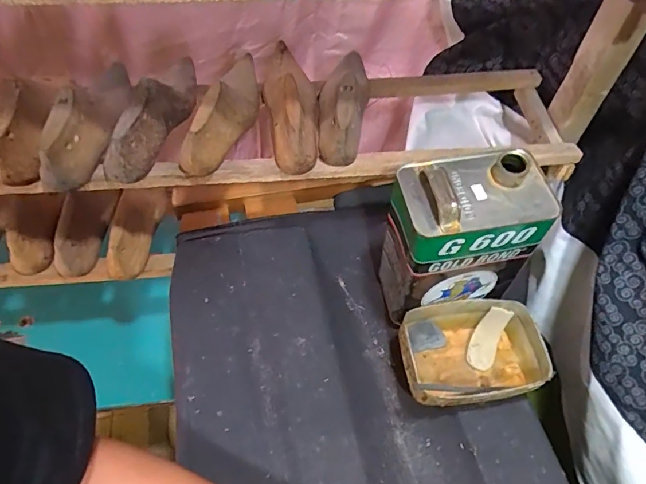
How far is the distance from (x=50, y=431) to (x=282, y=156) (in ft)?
1.264

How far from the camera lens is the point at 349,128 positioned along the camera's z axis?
1.895 ft

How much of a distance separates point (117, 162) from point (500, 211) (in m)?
0.450

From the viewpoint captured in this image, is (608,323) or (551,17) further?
(551,17)

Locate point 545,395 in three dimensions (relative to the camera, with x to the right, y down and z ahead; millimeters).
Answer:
(478, 330, 975)

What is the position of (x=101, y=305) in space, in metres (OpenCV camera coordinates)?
(-0.474, 0.136, 0.990)

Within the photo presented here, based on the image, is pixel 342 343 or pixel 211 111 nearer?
pixel 211 111

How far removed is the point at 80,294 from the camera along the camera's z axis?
39.20 inches

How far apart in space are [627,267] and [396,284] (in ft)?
1.088

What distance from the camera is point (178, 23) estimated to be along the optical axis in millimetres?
880

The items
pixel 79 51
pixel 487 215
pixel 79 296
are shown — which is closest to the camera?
pixel 487 215

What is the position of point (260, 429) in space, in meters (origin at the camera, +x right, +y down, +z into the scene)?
(-0.080, 0.240, 0.587)

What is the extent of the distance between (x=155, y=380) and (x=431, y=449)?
0.552m

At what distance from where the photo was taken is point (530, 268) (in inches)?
34.60

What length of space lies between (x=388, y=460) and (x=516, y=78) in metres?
0.632

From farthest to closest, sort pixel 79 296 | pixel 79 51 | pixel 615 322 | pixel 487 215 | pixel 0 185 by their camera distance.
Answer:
pixel 79 296 → pixel 79 51 → pixel 615 322 → pixel 0 185 → pixel 487 215

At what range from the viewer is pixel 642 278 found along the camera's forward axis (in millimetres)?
634

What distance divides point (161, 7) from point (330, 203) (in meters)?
0.464

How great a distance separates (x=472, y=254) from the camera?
52.1 cm

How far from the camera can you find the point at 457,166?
53.5 cm

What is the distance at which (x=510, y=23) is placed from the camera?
0.800 meters

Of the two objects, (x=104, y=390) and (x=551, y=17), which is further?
(x=104, y=390)

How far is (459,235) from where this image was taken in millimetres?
487
